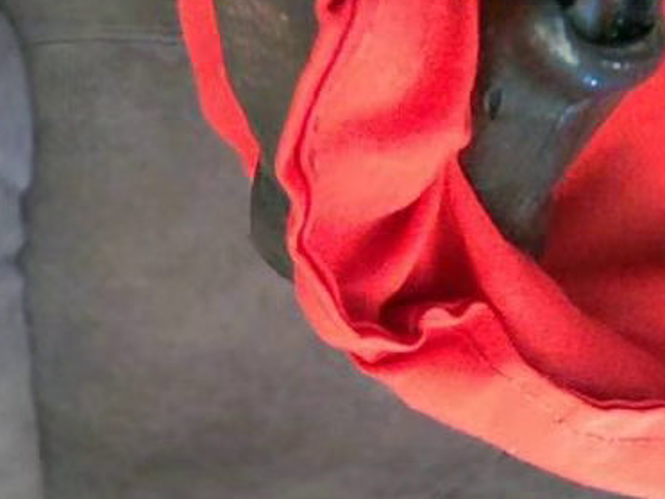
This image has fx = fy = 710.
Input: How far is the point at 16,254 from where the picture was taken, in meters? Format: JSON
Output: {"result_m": 0.453}
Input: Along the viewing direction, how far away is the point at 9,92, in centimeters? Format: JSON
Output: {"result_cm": 39.1}
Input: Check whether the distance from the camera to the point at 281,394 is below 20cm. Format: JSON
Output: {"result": false}
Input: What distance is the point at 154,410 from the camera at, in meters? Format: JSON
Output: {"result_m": 0.575}
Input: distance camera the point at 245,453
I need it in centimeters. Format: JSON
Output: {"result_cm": 63.9}
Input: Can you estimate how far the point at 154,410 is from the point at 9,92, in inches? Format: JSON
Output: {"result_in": 11.1}
